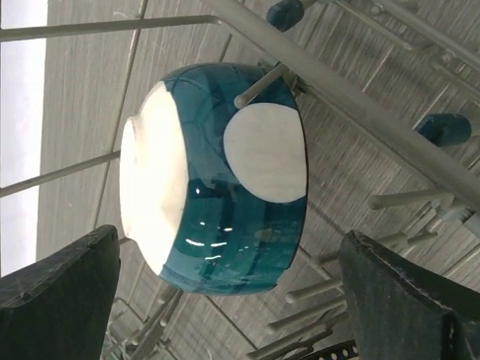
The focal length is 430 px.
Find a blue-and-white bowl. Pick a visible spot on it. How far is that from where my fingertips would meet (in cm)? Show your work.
Where the fingertips would meet: pixel (228, 240), depth ≈ 14.9 cm
Blue-and-white bowl: pixel (212, 155), depth ≈ 16.2 cm
Forward = object depth − fingertip depth = 16.2 − 14.9 = 1.3 cm
Right of the fingertips ≈ -0.6 cm
Down from the fingertips ≈ -3.0 cm
Distance = √(forward² + right² + down²) = √(1.3² + (-0.6)² + (-3.0)²) = 3.3 cm
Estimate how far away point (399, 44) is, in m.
0.218
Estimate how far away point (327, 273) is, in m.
0.294
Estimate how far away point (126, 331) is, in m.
0.546
